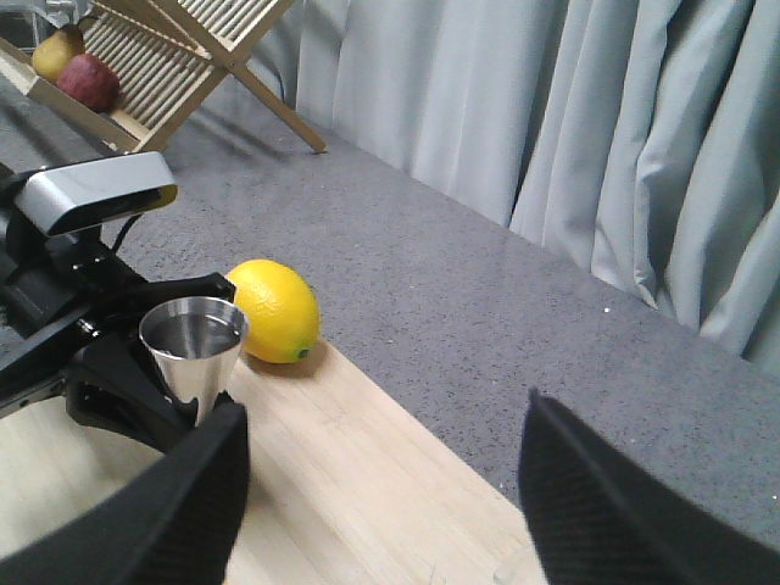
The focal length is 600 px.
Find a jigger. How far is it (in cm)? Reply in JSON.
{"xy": [193, 335], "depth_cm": 28.5}
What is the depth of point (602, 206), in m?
0.630
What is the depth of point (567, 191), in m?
0.647
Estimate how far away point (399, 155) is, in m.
0.869
